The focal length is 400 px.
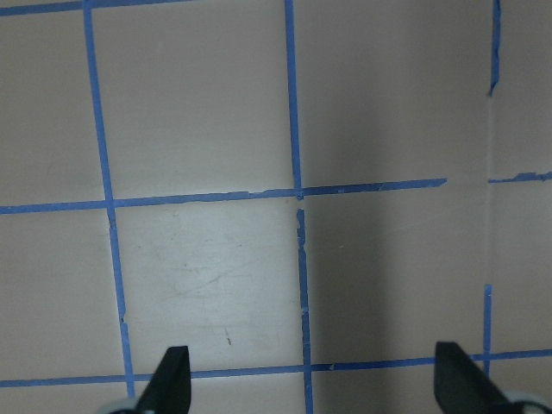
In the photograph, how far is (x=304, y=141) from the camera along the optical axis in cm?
49.9

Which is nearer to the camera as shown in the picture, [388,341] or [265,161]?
[265,161]

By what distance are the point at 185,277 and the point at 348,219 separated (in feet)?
0.743

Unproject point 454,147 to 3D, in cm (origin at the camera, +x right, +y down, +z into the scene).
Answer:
(21.9, -7.7, 49.8)

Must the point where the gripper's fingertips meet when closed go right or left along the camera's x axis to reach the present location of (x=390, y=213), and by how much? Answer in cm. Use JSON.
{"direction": "right", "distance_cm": 13.0}

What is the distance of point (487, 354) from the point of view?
53.8 centimetres

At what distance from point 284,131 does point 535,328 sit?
42.4cm

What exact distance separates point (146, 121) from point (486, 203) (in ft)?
1.444

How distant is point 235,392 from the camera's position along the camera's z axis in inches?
21.59

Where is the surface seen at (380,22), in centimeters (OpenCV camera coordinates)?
(12.2, -22.2, 47.7)

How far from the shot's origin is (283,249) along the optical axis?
51.9 cm

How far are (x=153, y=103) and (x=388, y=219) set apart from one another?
12.96 inches

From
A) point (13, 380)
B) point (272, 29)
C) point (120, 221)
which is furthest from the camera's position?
point (13, 380)

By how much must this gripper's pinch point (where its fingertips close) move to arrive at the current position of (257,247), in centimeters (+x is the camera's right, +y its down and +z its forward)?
(-4.0, -0.6, 35.8)

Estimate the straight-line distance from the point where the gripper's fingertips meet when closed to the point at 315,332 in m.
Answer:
0.392

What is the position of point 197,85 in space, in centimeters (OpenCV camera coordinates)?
(-10.0, -15.0, 48.9)

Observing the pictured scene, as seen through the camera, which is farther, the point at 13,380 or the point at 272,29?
the point at 13,380

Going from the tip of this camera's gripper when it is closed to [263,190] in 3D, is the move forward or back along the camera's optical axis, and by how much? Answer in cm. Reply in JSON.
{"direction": "forward", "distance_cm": 34.7}

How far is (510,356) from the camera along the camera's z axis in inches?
21.23

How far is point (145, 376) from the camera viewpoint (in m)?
0.546

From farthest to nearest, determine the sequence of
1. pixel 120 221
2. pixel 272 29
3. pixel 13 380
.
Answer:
pixel 13 380 > pixel 120 221 > pixel 272 29

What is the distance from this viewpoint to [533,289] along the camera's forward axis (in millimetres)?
525

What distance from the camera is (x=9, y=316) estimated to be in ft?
1.753

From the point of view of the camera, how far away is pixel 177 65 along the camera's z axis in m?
0.486

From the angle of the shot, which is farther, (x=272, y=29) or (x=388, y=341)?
(x=388, y=341)

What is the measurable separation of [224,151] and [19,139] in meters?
0.258

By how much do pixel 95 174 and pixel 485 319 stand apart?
1.778 ft
